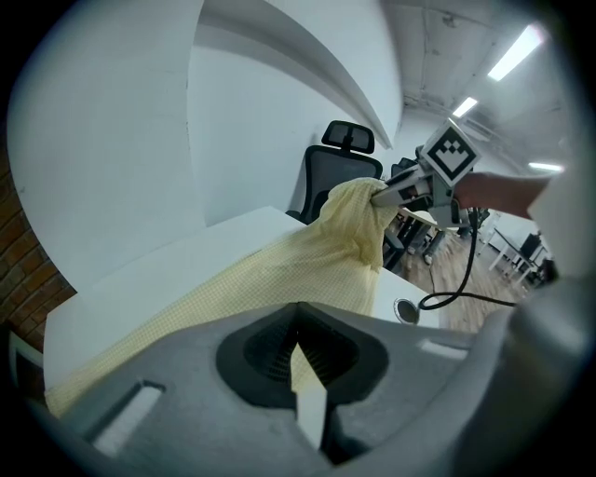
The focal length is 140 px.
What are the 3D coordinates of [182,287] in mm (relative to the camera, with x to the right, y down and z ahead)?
(-205, 94, 201)

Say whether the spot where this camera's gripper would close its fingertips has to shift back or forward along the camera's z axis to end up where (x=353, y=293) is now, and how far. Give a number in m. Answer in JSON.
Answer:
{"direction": "forward", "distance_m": 0.125}

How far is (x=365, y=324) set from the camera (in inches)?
2.64

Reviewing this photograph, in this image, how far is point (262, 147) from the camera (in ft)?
1.907

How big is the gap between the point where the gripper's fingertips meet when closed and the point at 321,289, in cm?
13.8

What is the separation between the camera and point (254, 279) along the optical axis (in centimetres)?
23.3

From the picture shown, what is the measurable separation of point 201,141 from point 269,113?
33.5cm

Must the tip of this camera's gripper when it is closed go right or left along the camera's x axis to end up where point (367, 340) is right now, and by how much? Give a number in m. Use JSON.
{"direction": "right", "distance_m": 0.026}

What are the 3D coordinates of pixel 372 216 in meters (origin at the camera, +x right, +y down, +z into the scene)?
(0.150, -0.036, 0.254)

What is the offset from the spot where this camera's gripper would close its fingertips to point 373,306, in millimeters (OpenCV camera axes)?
(135, 78, 114)

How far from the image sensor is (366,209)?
0.254 m

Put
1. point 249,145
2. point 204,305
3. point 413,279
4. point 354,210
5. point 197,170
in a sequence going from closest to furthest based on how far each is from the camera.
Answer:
point 204,305 → point 354,210 → point 197,170 → point 249,145 → point 413,279

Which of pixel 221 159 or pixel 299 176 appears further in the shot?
pixel 299 176

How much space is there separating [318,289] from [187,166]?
1.268ft

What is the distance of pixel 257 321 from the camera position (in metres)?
0.075

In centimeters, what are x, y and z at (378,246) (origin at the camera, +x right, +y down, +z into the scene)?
(17.7, 2.5, 27.7)

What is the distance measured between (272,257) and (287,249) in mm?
41

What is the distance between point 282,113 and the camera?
0.557 m

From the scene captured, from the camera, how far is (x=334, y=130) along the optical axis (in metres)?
0.774

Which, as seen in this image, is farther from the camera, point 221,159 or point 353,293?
point 221,159

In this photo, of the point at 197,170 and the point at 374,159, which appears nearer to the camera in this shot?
the point at 197,170

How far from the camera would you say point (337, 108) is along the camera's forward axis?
84.6cm

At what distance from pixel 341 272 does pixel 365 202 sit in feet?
0.478

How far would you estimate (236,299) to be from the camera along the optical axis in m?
0.199

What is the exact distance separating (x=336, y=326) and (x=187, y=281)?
26.7 centimetres

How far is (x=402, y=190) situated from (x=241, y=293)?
30.9cm

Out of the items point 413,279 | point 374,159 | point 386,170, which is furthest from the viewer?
point 386,170
